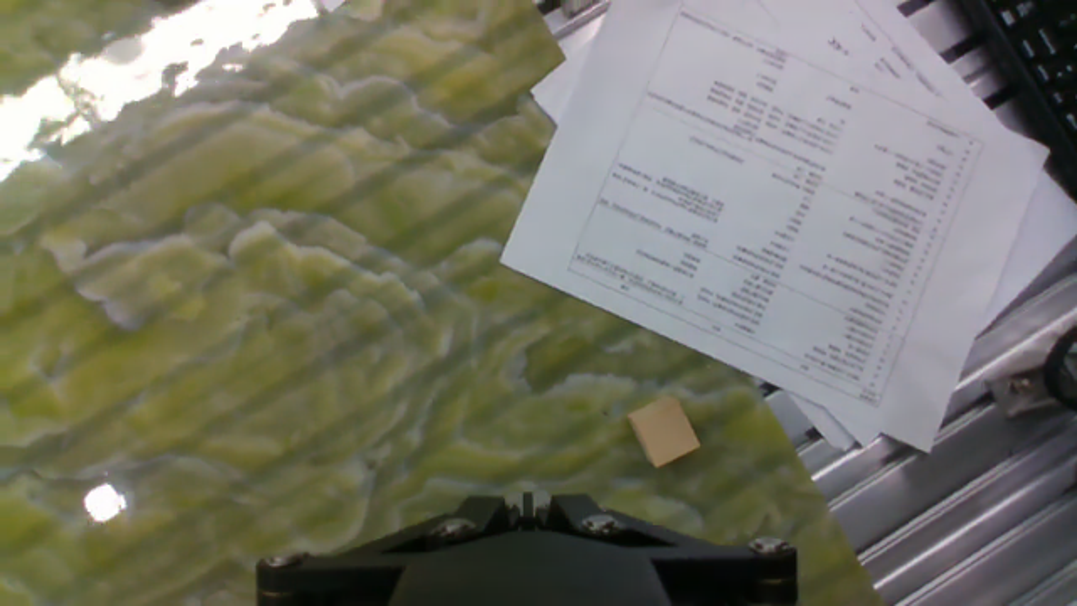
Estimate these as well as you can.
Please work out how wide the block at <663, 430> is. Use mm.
32 mm
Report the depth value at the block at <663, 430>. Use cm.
47.2 cm
